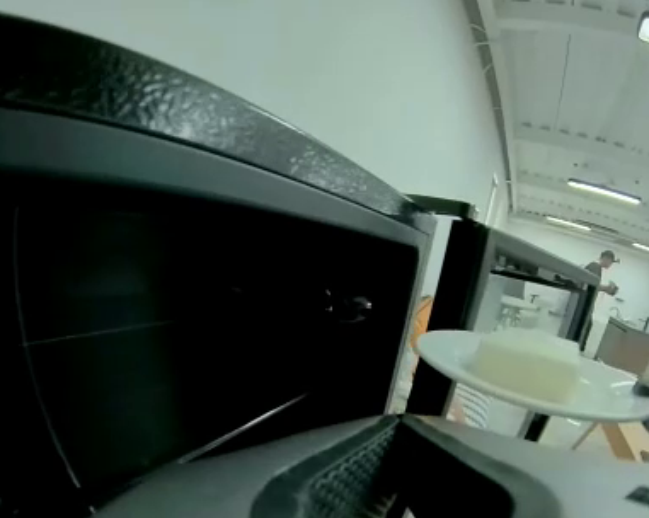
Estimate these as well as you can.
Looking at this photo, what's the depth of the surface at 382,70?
roughly 84.0 centimetres
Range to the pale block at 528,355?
roughly 9.0 centimetres
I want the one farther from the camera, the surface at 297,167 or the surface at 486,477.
the surface at 297,167
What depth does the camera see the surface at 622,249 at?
roughly 245.3 centimetres
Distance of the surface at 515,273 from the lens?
roughly 22.9 centimetres
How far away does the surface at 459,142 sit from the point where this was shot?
roughly 156.6 centimetres
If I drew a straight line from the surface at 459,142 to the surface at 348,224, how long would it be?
roughly 187.0 centimetres
